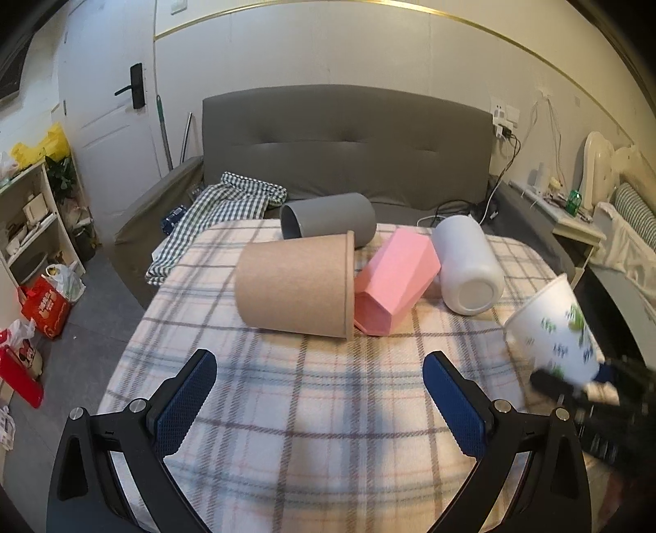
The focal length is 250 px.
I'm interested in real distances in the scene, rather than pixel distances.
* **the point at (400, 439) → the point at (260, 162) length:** 94.8 centimetres
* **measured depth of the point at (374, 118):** 73.7 centimetres
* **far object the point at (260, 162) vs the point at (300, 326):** the point at (260, 162)
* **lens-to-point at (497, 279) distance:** 19.6 centimetres
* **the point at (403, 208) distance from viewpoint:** 87.8 centimetres
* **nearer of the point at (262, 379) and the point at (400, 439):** the point at (400, 439)
